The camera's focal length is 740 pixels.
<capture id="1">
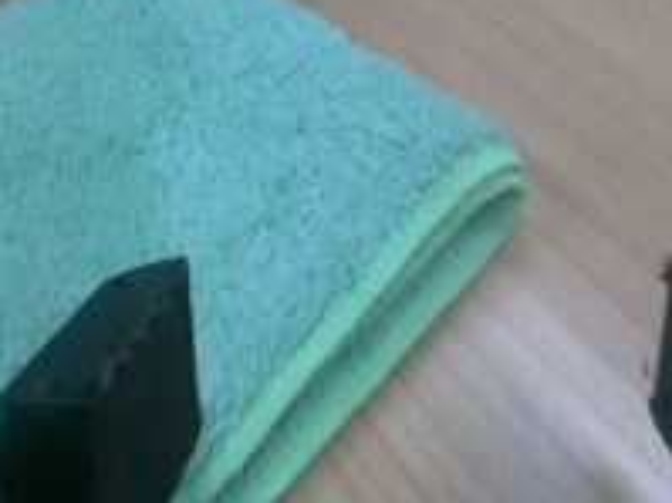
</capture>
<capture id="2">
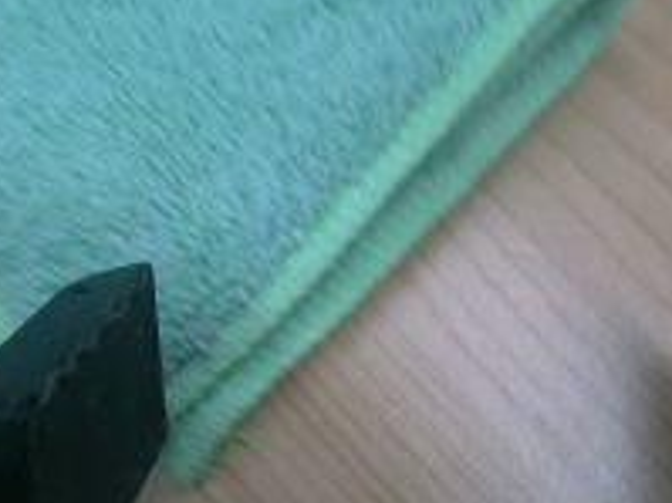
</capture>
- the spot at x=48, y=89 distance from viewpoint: 117 millimeters.
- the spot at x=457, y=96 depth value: 116 millimeters.
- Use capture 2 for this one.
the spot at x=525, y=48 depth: 119 millimeters.
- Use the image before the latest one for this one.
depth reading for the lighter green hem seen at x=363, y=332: 140 millimeters.
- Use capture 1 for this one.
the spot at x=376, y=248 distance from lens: 140 millimeters.
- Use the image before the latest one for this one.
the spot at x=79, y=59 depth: 181 millimeters.
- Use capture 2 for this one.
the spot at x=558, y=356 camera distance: 112 millimeters.
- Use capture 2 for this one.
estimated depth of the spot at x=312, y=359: 117 millimeters.
